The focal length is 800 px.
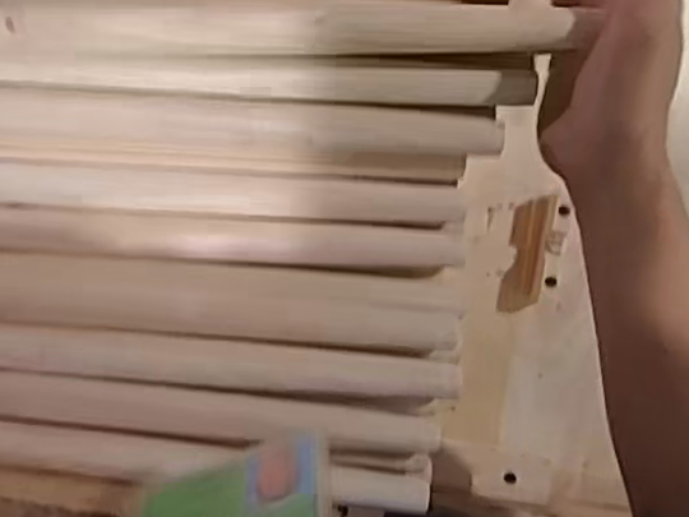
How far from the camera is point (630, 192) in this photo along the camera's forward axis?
1.344ft

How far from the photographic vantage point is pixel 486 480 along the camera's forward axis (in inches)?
23.47

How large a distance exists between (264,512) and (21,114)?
233mm

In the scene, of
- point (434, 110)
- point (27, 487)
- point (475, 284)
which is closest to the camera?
point (27, 487)

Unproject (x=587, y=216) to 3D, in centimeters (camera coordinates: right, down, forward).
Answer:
(12.6, -2.2, 43.6)

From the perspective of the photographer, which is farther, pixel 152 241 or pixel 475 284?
pixel 475 284

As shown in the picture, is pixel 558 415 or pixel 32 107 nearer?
pixel 32 107

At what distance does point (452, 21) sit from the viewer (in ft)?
1.301

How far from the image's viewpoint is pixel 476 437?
0.622 m

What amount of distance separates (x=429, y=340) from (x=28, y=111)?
0.237 m

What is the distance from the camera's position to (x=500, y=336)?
2.081ft

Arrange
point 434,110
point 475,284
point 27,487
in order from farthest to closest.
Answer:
point 475,284, point 434,110, point 27,487

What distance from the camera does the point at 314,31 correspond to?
391mm

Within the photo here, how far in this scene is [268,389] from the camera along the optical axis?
414mm

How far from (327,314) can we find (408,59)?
137 mm

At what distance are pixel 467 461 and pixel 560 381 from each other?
3.96 inches

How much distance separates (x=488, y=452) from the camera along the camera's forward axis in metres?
0.614

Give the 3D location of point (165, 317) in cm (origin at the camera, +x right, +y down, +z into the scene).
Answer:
(-9.4, 3.1, 40.8)

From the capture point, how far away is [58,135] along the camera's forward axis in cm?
39.8

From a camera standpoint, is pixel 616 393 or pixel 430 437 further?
pixel 616 393

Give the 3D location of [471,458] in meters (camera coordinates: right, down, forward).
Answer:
(0.094, 0.152, 0.610)

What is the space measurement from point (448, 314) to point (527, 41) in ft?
0.467
